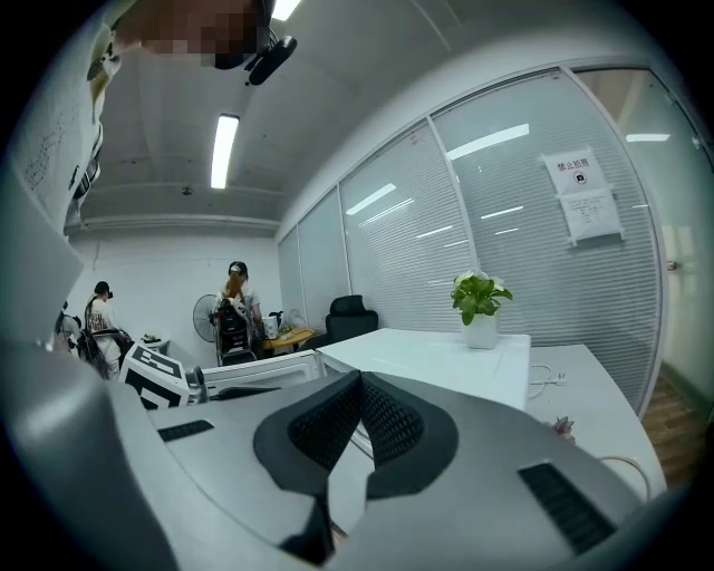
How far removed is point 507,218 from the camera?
723 mm

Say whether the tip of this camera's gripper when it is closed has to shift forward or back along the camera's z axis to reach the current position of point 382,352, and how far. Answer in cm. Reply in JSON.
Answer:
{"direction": "forward", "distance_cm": 25.5}

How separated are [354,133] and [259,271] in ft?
10.01

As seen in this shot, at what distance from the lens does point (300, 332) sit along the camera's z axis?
219.3 centimetres

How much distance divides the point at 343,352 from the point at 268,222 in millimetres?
3506

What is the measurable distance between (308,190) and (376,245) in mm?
1674

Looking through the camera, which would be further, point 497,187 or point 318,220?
point 318,220

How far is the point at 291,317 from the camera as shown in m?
2.99

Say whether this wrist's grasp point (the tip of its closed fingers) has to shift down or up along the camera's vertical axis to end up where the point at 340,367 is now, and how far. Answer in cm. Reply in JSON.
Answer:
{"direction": "down", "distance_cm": 13.0}

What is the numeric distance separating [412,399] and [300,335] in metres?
2.24

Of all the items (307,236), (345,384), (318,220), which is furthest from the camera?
(307,236)

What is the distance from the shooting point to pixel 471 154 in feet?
2.62

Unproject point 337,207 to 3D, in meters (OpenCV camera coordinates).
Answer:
(-0.252, -0.870, 1.796)

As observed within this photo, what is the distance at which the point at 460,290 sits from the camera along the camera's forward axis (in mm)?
288

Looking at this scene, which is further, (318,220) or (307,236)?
(307,236)

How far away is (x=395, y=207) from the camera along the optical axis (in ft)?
4.15

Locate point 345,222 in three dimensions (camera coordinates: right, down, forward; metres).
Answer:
(-0.153, -0.661, 1.714)

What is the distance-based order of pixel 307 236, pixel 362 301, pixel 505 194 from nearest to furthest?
1. pixel 505 194
2. pixel 362 301
3. pixel 307 236

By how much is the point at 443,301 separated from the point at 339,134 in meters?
2.28

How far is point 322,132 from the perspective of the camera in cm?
198.0

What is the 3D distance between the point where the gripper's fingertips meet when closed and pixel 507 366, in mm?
250

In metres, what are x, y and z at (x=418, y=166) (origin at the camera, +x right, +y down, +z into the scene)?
(0.443, -0.889, 1.077)

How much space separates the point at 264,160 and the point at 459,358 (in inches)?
147.58

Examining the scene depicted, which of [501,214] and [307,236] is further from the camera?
[307,236]

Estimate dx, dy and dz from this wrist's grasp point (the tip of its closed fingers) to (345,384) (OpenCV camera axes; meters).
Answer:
(-0.002, 0.006, -0.014)

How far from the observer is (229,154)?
1396 millimetres

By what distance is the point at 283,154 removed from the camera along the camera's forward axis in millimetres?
2400
